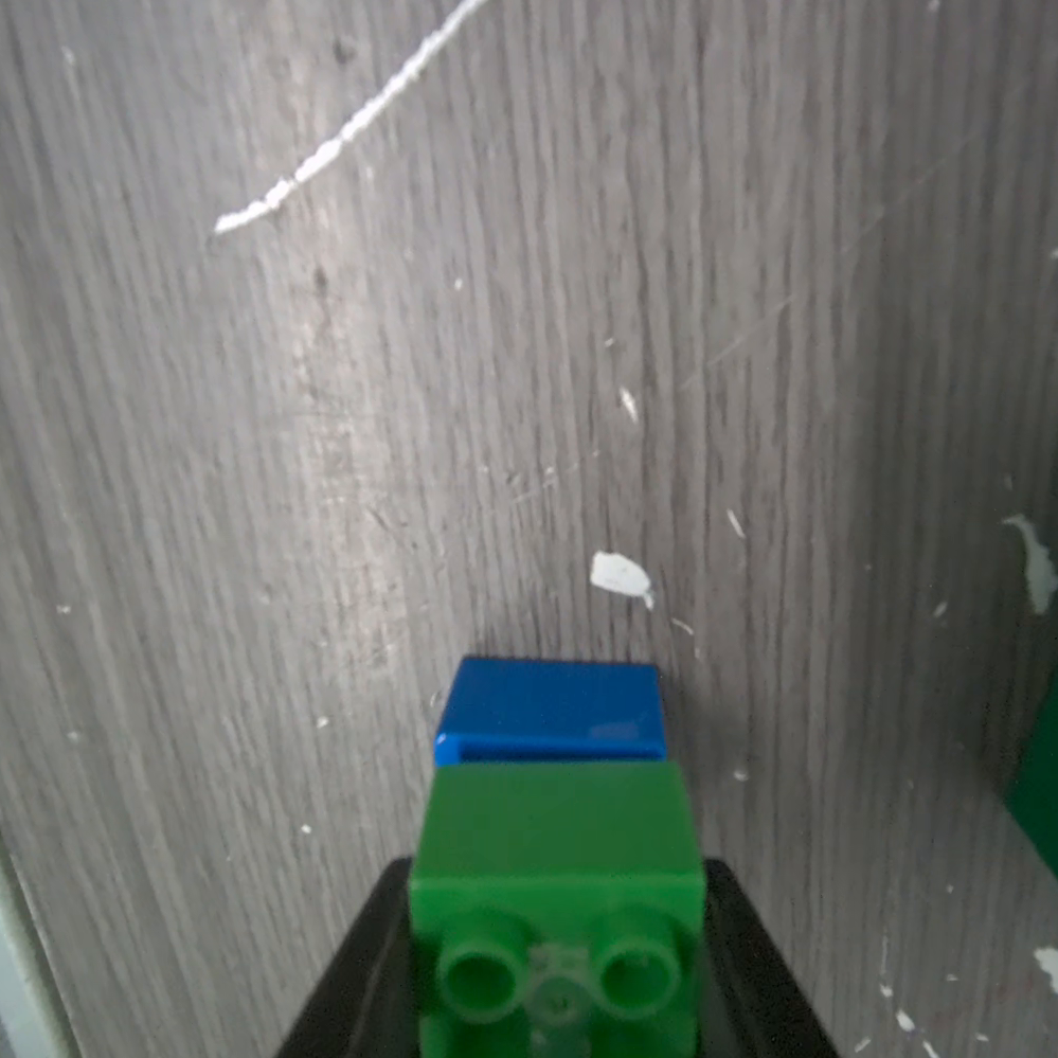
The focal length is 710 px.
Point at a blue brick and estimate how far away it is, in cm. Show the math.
Pixel: (527, 710)
Edge pixels: (444, 712), (661, 706)
Span in pixels = √((661 - 444)² + (712 - 706)²) = 217 px
True span ≈ 3.0 cm
Distance from the camera = focal length · true span / span in pixels = 710 · 3.0 / 217 = 9.8 cm
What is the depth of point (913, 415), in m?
0.098
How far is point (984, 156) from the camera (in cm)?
8.8
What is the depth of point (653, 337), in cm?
9.7
